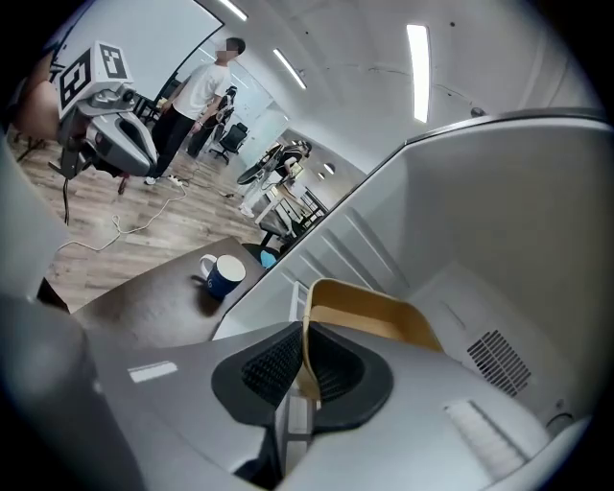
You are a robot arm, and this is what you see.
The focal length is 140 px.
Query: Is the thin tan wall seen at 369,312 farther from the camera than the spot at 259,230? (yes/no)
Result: No.
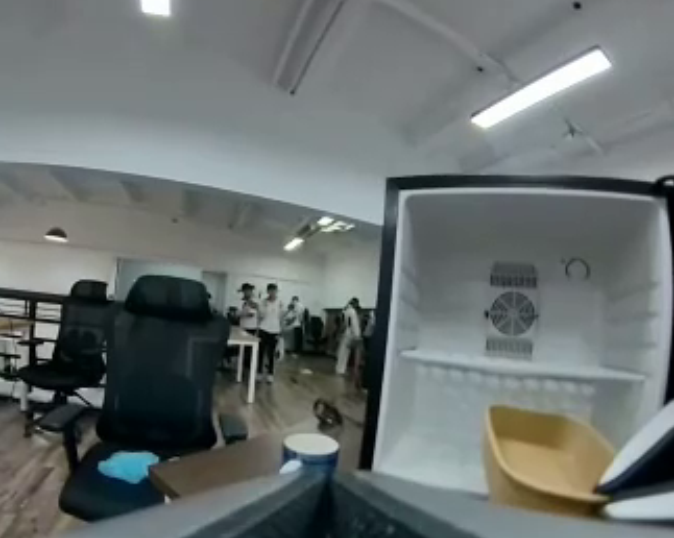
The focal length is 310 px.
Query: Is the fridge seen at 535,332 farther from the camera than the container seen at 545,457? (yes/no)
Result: Yes.
